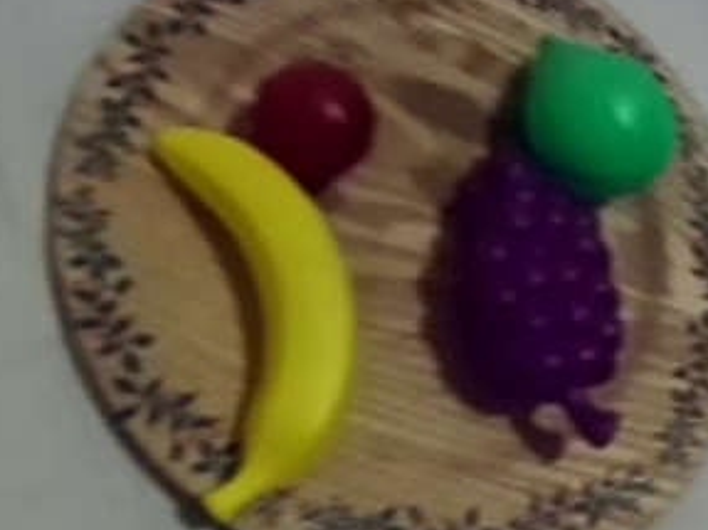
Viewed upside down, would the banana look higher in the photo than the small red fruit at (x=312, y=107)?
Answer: Yes
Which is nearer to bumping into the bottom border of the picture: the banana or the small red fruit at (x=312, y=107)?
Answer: The banana
